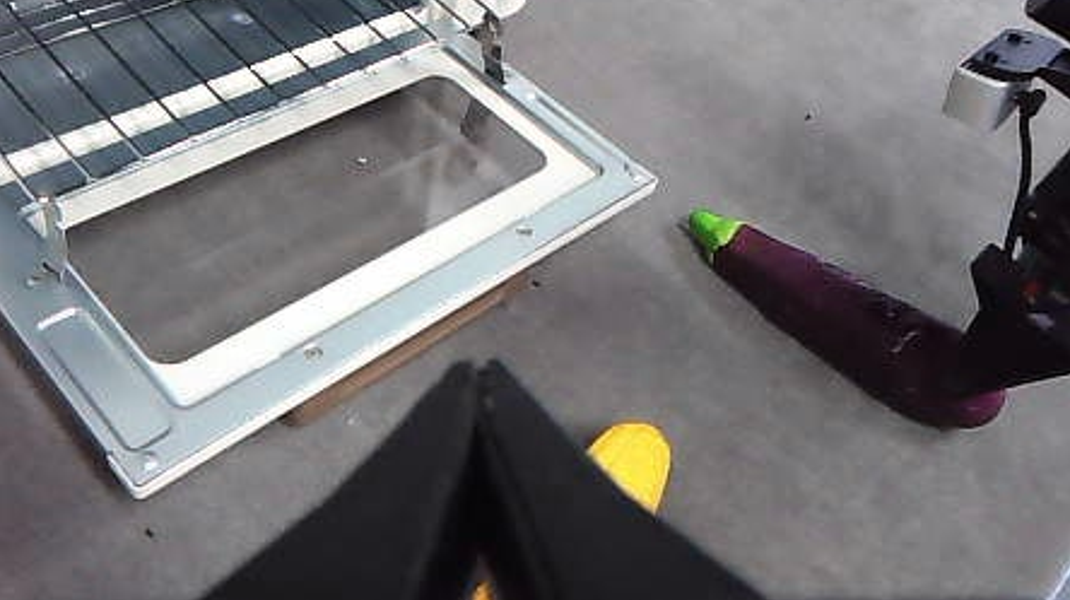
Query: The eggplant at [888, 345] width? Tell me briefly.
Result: The width of the eggplant at [888, 345] is 4.3 cm.
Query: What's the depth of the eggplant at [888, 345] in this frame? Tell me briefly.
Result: The z-distance from the camera to the eggplant at [888, 345] is 51.9 cm.
